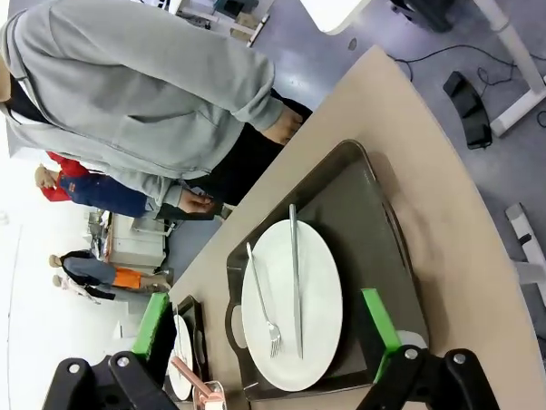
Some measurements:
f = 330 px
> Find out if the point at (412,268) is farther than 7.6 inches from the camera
yes
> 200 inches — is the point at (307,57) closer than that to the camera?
yes
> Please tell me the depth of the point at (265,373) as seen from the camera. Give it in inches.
approx. 19.1 inches
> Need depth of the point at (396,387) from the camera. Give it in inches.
approx. 3.0 inches
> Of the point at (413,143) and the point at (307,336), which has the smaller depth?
the point at (413,143)
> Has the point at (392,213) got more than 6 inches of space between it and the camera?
yes
